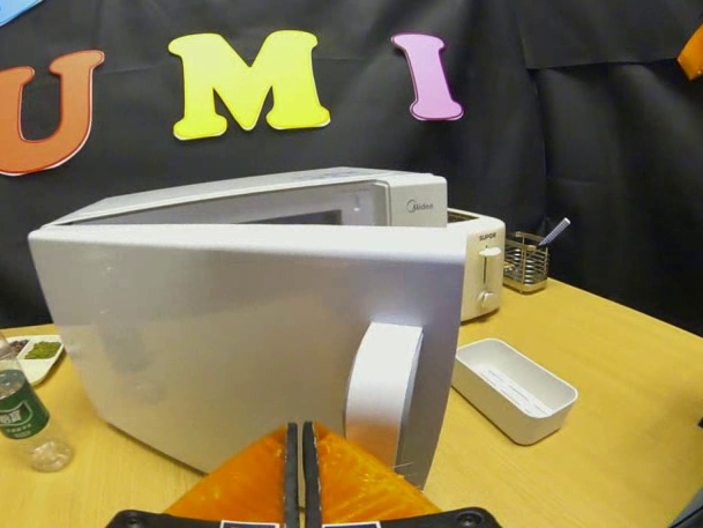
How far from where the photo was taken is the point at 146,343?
191mm

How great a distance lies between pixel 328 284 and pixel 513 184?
3.043 ft

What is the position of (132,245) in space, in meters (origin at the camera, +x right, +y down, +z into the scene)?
(-0.113, -0.011, 0.167)

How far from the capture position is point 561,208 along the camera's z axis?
35.97 inches

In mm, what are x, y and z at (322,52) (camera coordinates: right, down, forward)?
(-51, -553, 720)

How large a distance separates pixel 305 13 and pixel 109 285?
0.849m

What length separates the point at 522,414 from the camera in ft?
0.883

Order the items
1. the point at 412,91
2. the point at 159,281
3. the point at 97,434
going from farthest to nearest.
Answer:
the point at 412,91
the point at 97,434
the point at 159,281

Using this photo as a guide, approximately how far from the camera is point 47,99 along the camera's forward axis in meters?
0.471

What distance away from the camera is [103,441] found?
0.879 ft

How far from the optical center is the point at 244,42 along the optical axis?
64.2cm

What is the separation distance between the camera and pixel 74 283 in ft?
0.656

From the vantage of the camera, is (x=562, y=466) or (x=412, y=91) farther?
(x=412, y=91)

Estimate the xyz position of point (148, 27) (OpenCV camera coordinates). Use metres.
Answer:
(-0.405, -0.573, 0.532)

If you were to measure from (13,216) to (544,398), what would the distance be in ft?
2.964

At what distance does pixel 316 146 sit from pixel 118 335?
67.2 cm

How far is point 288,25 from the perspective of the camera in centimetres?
67.2

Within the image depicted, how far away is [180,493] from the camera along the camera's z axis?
22.5cm

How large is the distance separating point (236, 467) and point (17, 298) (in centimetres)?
75.8

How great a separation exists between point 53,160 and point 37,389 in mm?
491

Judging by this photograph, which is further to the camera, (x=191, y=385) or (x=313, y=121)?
(x=313, y=121)

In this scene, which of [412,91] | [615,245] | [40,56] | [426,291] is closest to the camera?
[426,291]

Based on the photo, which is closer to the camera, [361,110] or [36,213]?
[36,213]
